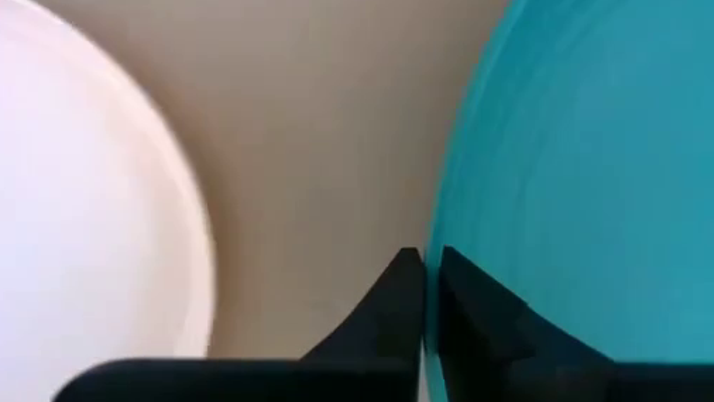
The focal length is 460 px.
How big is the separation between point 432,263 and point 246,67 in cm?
11.2

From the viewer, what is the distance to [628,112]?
0.13 m

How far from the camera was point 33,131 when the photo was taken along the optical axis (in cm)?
16.7

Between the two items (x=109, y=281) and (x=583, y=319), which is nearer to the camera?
(x=583, y=319)

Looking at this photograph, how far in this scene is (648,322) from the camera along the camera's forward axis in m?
0.14

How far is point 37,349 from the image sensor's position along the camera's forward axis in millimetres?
180

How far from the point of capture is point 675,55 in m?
0.13

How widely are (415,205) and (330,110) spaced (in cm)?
5.1

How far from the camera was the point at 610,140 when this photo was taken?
0.419 ft

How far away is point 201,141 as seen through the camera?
0.17m

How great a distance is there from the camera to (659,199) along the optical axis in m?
0.13

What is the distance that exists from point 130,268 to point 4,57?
0.279 ft

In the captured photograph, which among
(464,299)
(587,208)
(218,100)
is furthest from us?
(218,100)

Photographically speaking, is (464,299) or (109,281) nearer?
(464,299)

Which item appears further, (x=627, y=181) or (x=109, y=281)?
(x=109, y=281)

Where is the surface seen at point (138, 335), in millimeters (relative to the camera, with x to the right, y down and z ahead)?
(-84, 52, 183)

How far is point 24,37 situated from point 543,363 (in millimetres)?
181

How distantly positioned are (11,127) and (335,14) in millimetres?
122

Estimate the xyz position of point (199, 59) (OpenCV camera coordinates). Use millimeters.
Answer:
(-57, -52, 169)

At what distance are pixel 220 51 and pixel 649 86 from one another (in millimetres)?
143

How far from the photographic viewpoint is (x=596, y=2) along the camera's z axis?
0.12 m

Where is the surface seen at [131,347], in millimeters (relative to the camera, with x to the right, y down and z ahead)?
(-87, 57, 183)

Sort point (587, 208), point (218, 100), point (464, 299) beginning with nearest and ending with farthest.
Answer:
point (464, 299) → point (587, 208) → point (218, 100)
